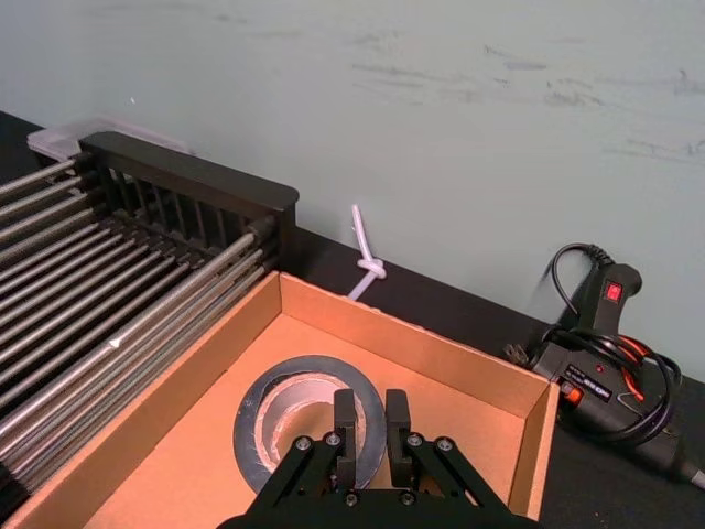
[INFO] the brown box at (175, 440) camera distance: 25 cm
[INFO] the point at (545, 256) distance from viewpoint: 33 cm
[INFO] the point at (426, 131) range from camera: 33 cm
[INFO] the point at (268, 114) vs the point at (235, 309) farther: The point at (268, 114)
